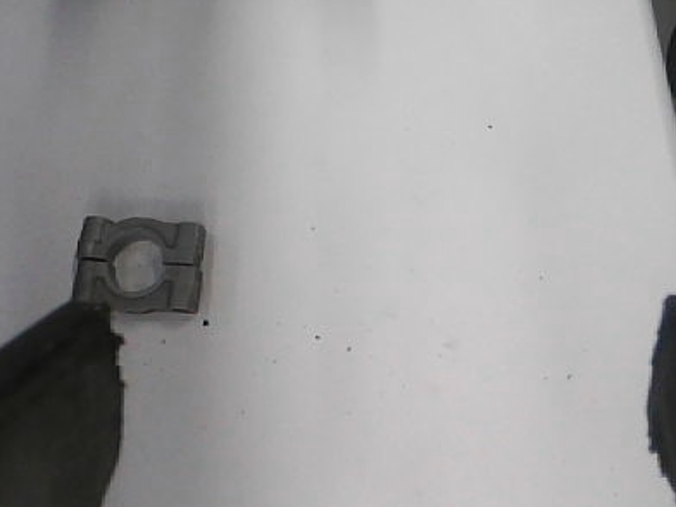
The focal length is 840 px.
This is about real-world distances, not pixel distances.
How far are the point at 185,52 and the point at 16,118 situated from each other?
0.275 ft

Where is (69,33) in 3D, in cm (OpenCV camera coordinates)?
(-13.1, -10.7, 41.1)

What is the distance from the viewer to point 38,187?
39.1 cm

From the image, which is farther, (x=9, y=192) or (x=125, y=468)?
(x=9, y=192)

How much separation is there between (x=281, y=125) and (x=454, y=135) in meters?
0.080

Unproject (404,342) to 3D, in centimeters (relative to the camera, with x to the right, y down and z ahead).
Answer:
(2.8, 3.7, 35.6)

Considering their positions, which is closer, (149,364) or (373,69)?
(149,364)

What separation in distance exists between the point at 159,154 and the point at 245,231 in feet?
0.185

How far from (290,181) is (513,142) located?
10.2cm

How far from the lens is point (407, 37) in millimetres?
394

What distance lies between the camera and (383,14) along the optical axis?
1.307ft

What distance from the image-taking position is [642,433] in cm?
33.7

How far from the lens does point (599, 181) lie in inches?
14.37

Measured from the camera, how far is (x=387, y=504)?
341mm

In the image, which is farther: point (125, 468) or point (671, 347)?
point (125, 468)

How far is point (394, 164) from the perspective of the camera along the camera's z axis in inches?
14.85

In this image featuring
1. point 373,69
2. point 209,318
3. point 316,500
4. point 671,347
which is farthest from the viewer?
point 373,69

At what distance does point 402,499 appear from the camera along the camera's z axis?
0.341 metres

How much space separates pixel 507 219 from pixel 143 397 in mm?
169

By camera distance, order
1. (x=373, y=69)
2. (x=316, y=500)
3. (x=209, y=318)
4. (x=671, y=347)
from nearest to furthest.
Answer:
(x=671, y=347) → (x=316, y=500) → (x=209, y=318) → (x=373, y=69)

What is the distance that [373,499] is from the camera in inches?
13.45

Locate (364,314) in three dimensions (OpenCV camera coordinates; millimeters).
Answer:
(11, 26, 361)
